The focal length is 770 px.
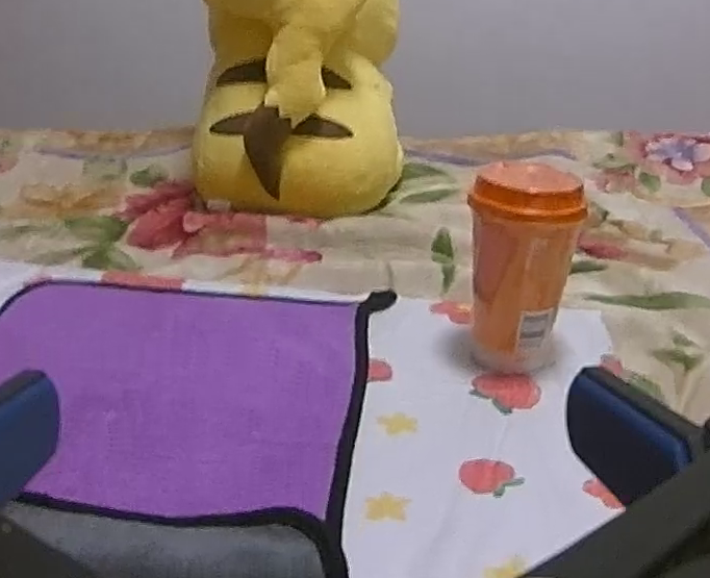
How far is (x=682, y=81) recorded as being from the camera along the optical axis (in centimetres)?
172.0

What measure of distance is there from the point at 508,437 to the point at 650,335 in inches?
8.10

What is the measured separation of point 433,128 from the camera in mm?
1821

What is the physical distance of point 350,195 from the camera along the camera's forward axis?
83.2 centimetres

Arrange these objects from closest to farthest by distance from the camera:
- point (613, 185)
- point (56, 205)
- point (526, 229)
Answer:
point (526, 229) < point (56, 205) < point (613, 185)

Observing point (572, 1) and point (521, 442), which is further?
point (572, 1)

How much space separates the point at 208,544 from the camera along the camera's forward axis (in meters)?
0.34

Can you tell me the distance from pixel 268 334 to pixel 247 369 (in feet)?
0.17

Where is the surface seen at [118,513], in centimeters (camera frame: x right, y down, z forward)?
(-11.7, 11.5, 36.4)

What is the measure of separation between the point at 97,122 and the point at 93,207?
110.0 cm

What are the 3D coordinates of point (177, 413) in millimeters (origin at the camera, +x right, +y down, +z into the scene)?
(-108, 78, 462)

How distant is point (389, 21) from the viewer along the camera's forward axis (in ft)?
2.82

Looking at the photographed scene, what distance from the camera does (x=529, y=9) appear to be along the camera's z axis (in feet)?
5.53

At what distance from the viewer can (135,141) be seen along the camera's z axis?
1.10 metres

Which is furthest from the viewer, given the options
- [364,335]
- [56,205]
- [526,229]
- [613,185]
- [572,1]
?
[572,1]

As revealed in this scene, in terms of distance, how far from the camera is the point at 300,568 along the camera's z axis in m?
0.32

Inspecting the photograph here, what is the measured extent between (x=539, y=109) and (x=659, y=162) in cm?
81.4

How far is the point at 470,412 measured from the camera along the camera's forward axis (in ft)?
1.58

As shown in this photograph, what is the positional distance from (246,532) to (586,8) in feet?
5.40

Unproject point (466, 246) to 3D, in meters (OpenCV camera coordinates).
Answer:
(0.113, -0.042, 0.773)

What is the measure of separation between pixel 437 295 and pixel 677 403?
243 mm

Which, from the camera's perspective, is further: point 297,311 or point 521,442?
point 297,311

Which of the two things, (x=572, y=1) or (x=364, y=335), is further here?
(x=572, y=1)
